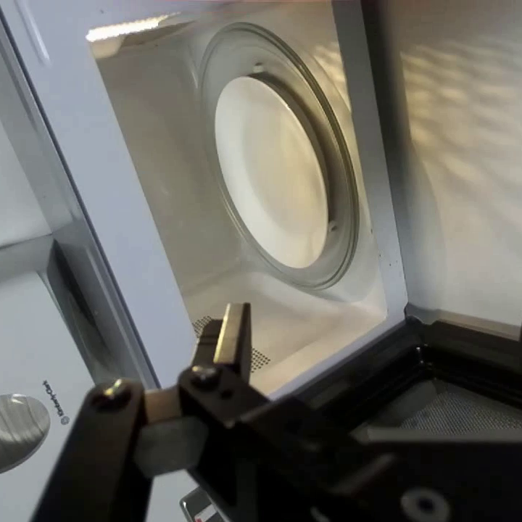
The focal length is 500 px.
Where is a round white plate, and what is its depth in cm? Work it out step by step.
Location: (268, 156)
Edge pixels: (233, 79), (311, 263)
Apparent size = √((311 - 233)² + (263 - 79)²) = 200 px
Real size ≈ 19.7 cm
Depth = focal length × real size / apparent size = 500 × 19.7 / 200 = 49.2 cm
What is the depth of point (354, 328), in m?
0.460
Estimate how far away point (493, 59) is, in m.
0.316
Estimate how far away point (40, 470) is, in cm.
46.3
